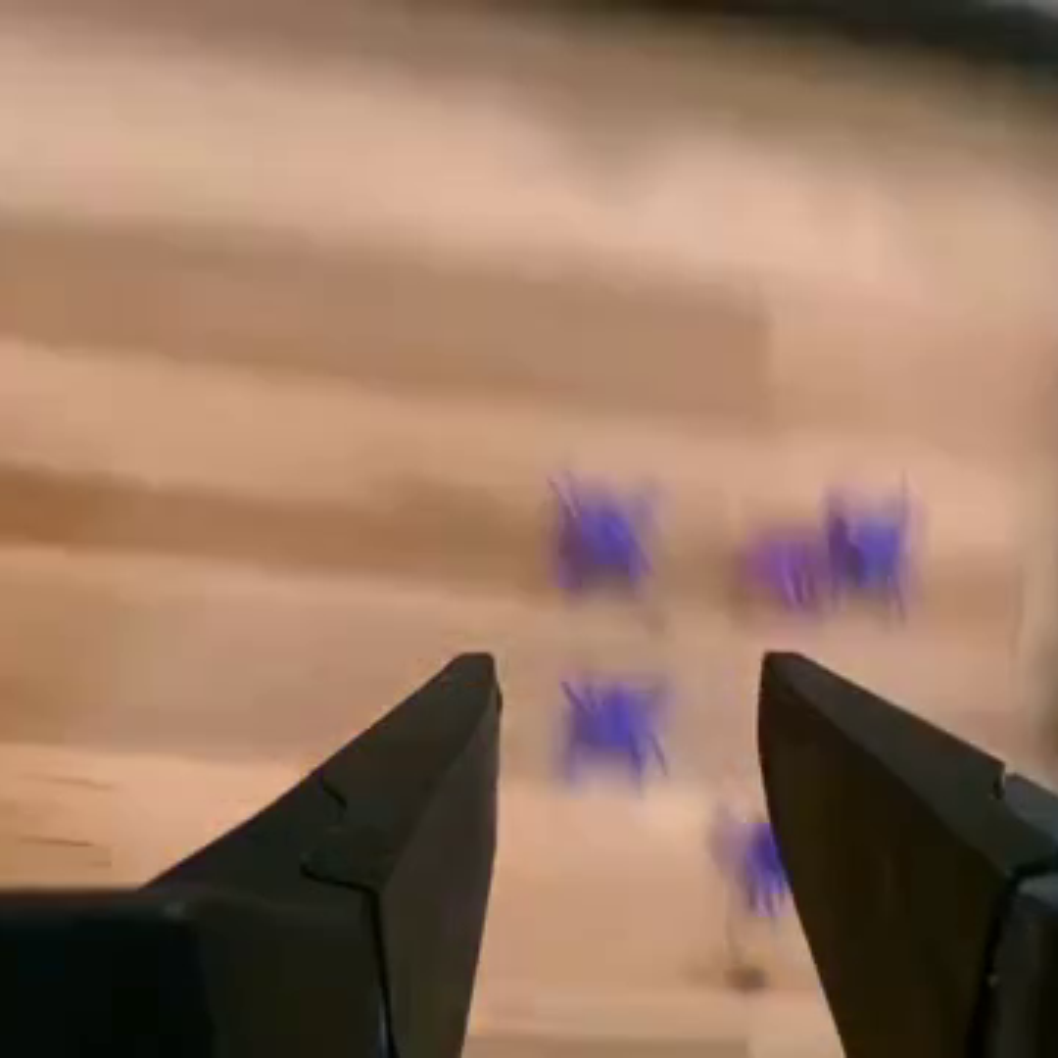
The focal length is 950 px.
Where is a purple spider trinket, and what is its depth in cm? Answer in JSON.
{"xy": [615, 706], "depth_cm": 22.7}
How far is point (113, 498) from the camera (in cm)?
21.4
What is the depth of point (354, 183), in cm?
22.3
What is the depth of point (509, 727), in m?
0.223
